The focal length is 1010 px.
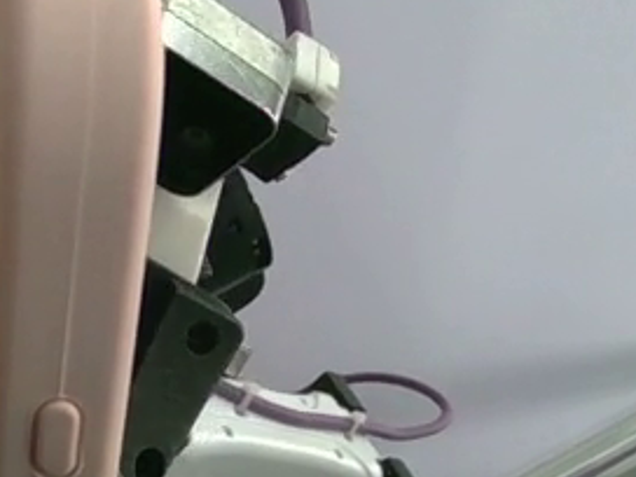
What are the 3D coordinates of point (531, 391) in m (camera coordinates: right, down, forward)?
(0.183, 0.139, 0.960)

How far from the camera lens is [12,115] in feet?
0.225

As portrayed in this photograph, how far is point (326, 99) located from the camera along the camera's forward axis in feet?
0.811

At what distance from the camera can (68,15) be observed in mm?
70

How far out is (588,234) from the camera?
3.116 ft

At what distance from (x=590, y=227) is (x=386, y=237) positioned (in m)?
0.185

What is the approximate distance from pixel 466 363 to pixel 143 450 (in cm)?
72.4

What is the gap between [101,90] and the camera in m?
0.071

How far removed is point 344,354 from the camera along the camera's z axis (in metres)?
0.891

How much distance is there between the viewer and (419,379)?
0.920 m

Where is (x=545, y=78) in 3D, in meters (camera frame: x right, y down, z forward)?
(0.179, -0.131, 0.910)

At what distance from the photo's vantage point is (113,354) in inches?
2.99

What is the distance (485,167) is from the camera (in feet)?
2.970

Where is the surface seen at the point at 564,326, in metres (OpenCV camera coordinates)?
(0.208, 0.080, 0.959)

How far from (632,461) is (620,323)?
0.418 ft

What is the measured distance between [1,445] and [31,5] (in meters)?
0.033

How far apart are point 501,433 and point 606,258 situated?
179 millimetres
